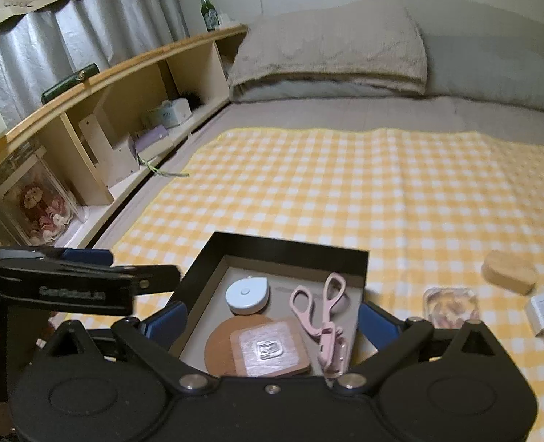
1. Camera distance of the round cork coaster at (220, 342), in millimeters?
285
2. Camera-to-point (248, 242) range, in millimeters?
339
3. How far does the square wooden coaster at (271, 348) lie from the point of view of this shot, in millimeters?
257
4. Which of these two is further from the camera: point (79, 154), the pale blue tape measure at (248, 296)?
point (79, 154)
